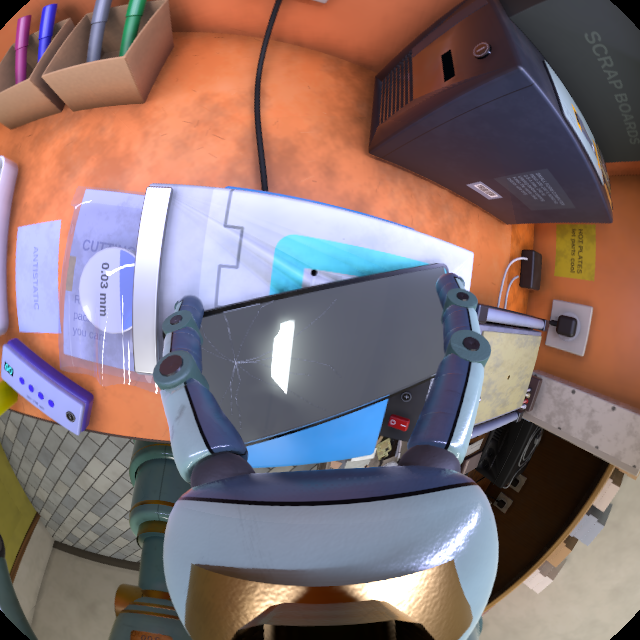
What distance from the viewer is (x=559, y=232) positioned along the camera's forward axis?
1.032 feet

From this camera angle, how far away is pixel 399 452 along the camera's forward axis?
2.171 ft

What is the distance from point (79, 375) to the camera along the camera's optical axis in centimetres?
17.8

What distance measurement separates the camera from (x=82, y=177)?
0.145 meters

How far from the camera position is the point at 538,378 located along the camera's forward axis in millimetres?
318

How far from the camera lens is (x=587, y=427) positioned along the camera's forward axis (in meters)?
0.220

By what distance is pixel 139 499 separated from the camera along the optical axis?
33.9 centimetres

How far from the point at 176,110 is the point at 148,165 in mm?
63

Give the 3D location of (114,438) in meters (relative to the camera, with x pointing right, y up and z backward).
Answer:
(-1.079, -0.622, -0.966)

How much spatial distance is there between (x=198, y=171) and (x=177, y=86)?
0.110 m

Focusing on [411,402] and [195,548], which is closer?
[195,548]

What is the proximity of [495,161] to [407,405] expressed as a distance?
0.250 meters

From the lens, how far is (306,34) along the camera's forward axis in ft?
0.526

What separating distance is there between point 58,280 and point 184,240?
203 millimetres

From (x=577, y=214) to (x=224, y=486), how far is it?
394 mm

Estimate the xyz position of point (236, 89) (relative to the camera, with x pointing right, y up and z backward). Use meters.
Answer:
(-0.083, 0.229, -0.177)

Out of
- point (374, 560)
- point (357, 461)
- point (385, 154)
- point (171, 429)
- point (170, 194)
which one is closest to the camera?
point (374, 560)

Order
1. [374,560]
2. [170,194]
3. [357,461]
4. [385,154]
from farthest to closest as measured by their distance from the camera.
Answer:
1. [357,461]
2. [385,154]
3. [170,194]
4. [374,560]

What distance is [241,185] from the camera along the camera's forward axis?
20.4 centimetres

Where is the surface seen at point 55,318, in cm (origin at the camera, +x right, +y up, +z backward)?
(-25.8, 0.1, -16.0)

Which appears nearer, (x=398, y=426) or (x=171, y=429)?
(x=171, y=429)

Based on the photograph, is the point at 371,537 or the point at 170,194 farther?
the point at 170,194

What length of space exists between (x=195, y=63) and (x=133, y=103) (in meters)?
0.077
